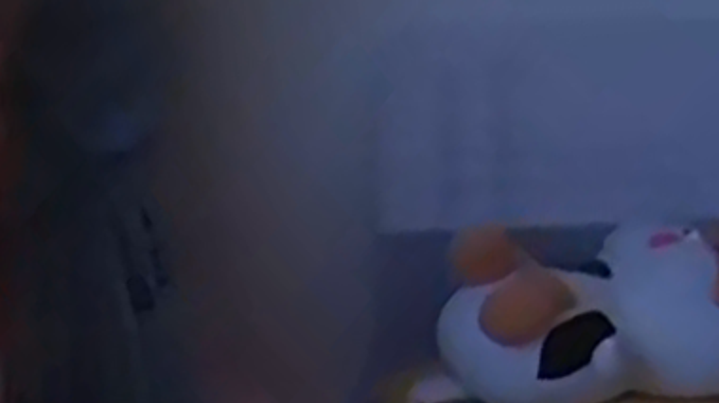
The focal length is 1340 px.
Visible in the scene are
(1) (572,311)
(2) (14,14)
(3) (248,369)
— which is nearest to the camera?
(2) (14,14)

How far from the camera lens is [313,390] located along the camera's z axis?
1798 millimetres

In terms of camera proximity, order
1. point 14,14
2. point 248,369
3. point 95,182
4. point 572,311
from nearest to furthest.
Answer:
point 14,14
point 95,182
point 572,311
point 248,369

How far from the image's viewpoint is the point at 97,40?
1.365m

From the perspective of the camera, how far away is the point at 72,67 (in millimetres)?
1336

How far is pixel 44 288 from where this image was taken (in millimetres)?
1291

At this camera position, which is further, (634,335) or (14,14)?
(634,335)

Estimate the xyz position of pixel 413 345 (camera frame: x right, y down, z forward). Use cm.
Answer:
(6.9, 18.4, 172.5)

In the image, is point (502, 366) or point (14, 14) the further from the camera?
point (502, 366)

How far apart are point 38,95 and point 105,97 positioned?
0.099 m

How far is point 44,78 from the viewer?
130.5cm

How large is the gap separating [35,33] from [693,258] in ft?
2.478

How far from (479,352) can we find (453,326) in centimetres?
4.8

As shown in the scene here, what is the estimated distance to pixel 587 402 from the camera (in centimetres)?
151.7

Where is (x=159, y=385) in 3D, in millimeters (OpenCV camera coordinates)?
(-214, 197, 1430)

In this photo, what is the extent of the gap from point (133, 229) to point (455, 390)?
0.427 metres

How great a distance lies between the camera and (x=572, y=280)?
1567mm

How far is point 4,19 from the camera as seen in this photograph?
1.254 m

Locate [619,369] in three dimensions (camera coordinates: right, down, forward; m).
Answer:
(0.288, 0.187, 1.512)

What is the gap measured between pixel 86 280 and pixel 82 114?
6.82 inches

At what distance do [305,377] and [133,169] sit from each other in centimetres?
47.2

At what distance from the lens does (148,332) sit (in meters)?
1.388

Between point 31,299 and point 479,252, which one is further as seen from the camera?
point 479,252
